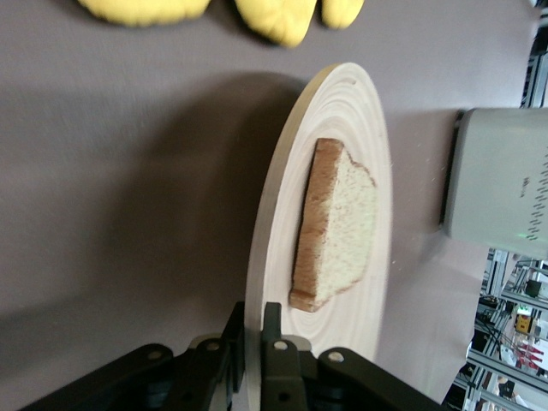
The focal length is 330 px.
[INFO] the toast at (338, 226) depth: 0.24 m
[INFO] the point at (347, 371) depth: 0.10 m
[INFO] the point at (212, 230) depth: 0.22 m
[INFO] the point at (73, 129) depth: 0.15 m
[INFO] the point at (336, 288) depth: 0.25 m
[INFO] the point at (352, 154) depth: 0.27 m
